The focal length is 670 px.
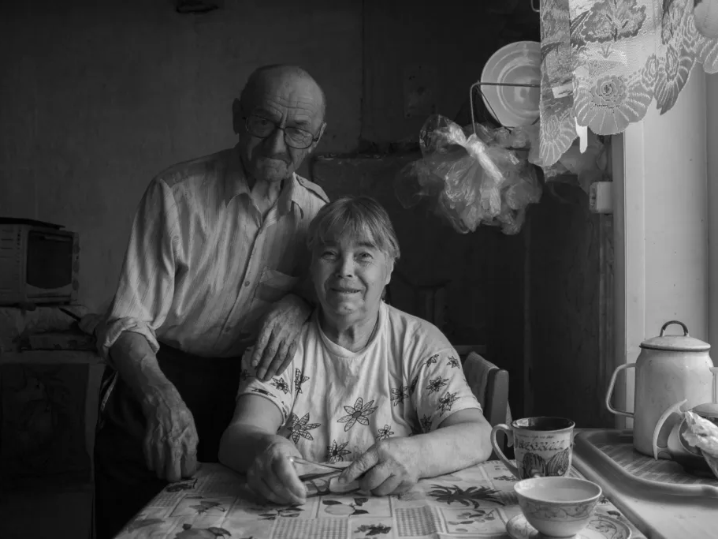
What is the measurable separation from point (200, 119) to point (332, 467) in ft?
9.84

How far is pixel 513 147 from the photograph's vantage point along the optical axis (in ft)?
6.70

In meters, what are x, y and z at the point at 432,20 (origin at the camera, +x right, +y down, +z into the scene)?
(0.41, -1.38, 3.69)

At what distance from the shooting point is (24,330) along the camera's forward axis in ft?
11.2

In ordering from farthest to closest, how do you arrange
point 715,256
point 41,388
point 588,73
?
1. point 41,388
2. point 715,256
3. point 588,73

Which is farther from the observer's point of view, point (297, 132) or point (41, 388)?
point (41, 388)

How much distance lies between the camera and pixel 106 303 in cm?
379

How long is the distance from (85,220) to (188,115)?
0.84m

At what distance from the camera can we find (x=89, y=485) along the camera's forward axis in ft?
11.2

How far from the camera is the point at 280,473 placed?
1139mm

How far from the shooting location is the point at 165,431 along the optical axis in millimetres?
1383

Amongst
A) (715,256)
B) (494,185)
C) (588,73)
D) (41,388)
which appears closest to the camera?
(588,73)

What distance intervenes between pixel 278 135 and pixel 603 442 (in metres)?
1.04

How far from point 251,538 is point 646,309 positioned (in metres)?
1.13

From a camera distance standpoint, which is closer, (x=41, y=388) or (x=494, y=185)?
(x=494, y=185)

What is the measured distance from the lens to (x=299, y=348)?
5.04 feet

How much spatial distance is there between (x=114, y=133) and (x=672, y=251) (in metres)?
3.17

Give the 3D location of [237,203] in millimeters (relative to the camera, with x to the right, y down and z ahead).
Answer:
(-319, -174, 1753)

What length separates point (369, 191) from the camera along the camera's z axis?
11.6ft

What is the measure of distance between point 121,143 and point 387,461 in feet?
10.4

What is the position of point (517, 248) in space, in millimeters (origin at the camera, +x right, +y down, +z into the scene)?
(745, -96, 3132)

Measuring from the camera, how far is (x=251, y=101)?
5.51ft
